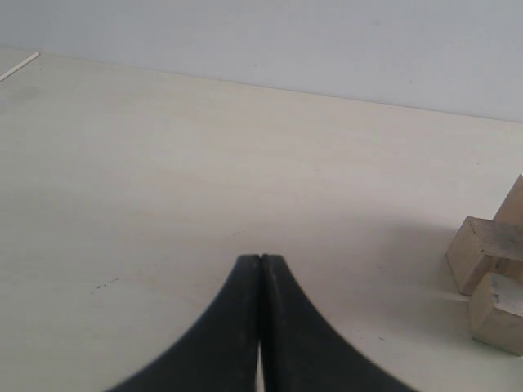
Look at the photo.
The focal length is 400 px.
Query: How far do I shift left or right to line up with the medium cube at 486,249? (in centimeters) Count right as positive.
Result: +18.4
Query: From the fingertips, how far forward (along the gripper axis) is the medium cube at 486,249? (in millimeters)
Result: 191
